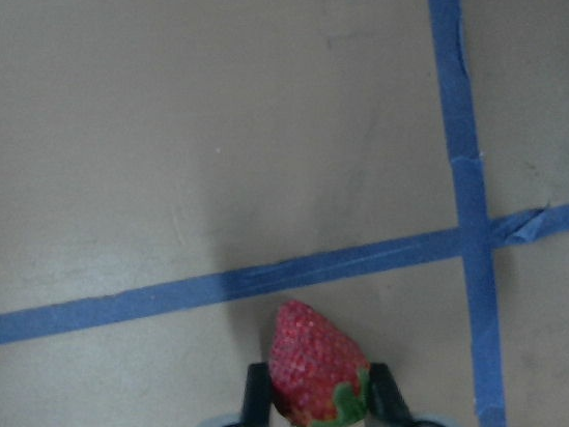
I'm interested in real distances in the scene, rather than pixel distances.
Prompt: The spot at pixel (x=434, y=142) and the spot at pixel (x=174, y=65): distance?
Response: approx. 3.3 inches

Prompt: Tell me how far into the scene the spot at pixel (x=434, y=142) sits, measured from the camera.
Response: approx. 6.0 inches

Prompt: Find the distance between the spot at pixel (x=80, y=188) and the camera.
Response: approx. 5.8 inches

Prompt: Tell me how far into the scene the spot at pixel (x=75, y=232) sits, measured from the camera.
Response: approx. 5.9 inches

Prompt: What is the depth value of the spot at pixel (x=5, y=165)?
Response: approx. 5.7 inches

